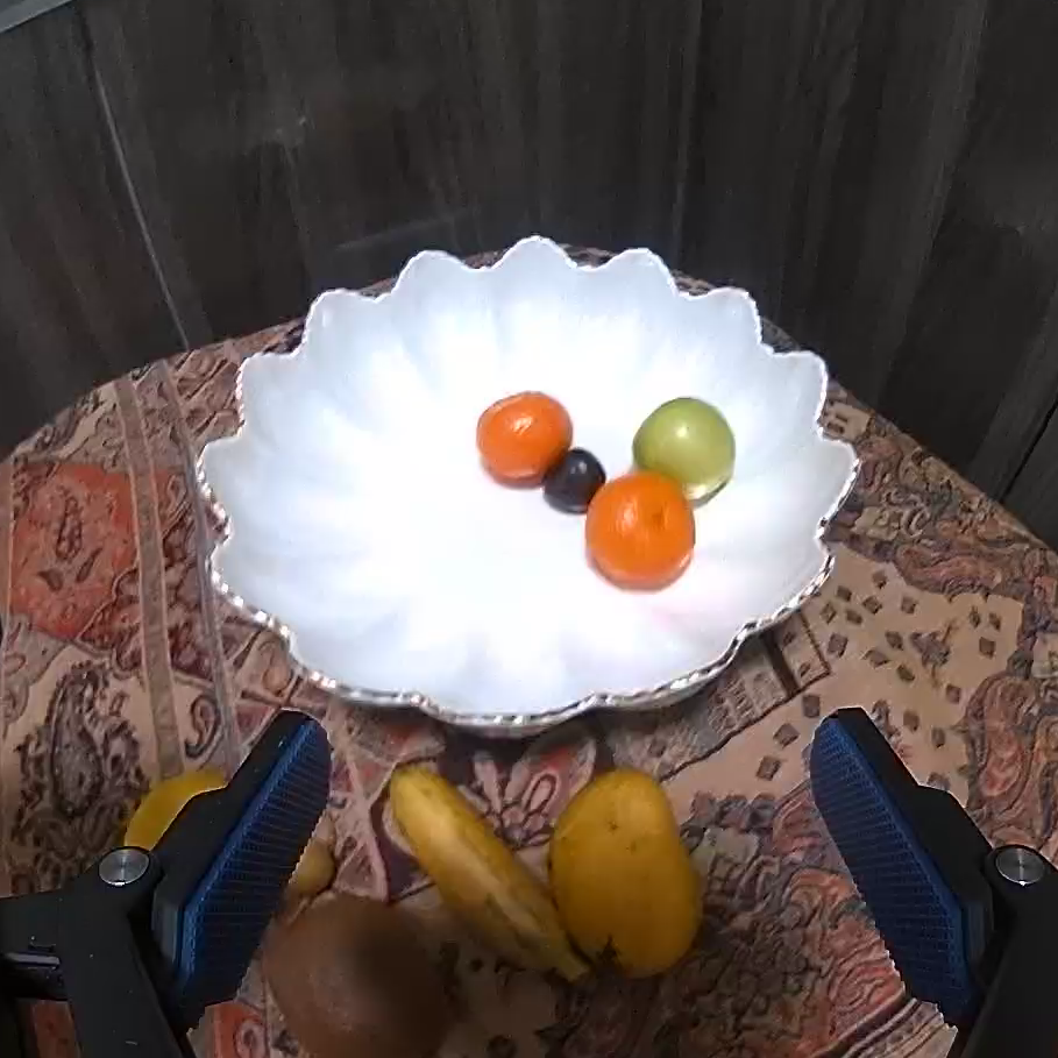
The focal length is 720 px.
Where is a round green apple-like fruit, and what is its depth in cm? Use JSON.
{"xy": [682, 444], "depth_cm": 32.2}
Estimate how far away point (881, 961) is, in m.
0.213
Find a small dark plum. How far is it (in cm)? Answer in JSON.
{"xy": [575, 476], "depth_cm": 33.2}
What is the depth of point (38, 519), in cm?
34.8
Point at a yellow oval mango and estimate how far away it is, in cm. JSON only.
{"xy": [625, 872], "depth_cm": 21.5}
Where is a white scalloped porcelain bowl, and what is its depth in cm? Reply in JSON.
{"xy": [375, 523], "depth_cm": 34.0}
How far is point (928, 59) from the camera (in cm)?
30.9
